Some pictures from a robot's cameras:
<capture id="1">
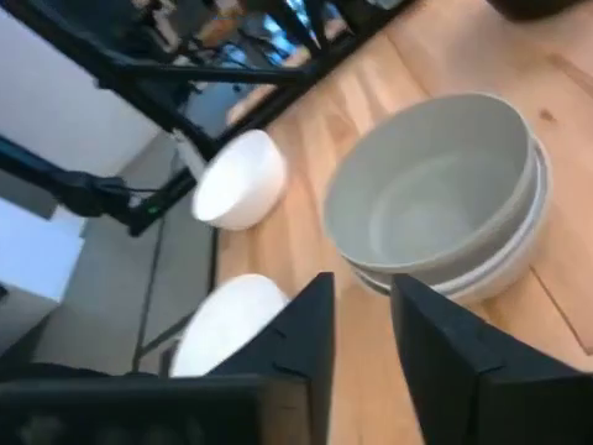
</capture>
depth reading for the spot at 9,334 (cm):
380.4
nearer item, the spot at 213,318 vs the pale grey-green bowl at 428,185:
pale grey-green bowl at 428,185
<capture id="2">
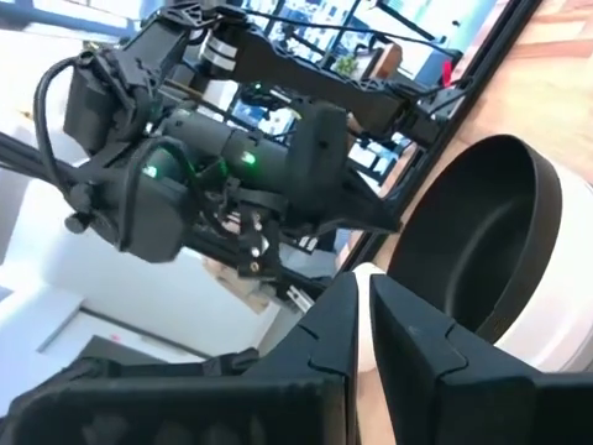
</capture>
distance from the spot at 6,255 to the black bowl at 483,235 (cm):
510.8
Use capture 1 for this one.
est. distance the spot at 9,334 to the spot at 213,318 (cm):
425.0
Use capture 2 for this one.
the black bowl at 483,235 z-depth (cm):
29.4
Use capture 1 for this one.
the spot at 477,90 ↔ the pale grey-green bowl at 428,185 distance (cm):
14.3
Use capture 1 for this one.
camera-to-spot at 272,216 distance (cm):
56.8
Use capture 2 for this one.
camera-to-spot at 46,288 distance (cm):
449.9
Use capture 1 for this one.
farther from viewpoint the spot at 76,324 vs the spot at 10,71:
spot at 10,71
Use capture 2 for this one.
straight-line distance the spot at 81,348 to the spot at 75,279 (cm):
75.3
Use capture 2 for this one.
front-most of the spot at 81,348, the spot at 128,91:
spot at 128,91
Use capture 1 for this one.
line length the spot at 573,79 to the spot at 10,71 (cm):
476.9
